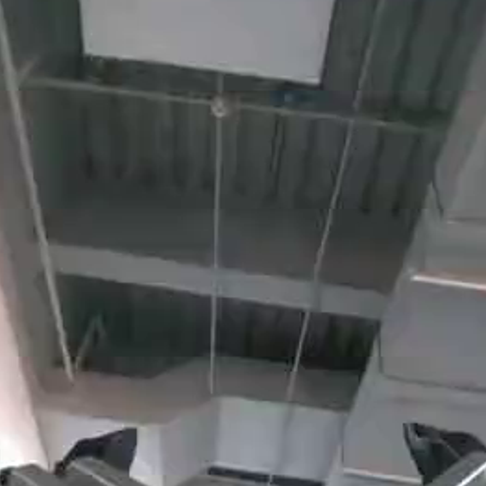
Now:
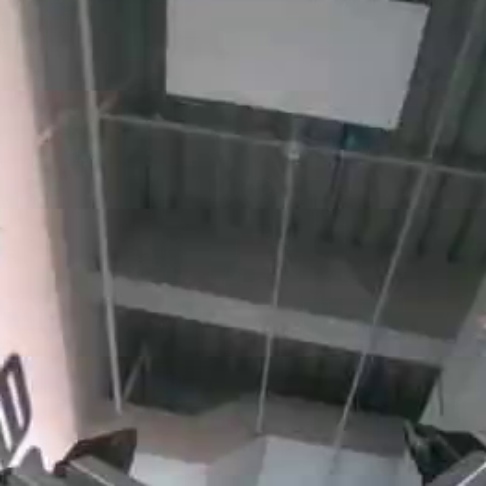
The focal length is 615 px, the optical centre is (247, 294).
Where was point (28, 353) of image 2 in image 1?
out of view
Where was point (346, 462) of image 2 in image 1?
[298, 418]
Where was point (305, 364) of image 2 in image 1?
[253, 325]
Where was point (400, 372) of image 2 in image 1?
[342, 328]
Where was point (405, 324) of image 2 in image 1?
[346, 281]
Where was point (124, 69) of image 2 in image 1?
[47, 26]
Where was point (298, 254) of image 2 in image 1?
[238, 215]
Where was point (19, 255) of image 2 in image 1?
out of view
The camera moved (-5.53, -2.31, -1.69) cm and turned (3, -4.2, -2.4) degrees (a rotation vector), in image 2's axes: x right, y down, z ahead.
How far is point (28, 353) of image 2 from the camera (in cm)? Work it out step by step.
In image 1: out of view, so can't triangulate
Depth ≈ 215.9 cm
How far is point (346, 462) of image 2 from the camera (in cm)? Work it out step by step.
In image 1: (298, 418)
Lens distortion: small
With the camera's turn undone = (298, 418) rotated by (-3, 4.2, 2.4) degrees = (339, 456)
Parallax in x = 339 - 346 = -7 px, too small to triangulate
Depth ≈ 304.5 cm
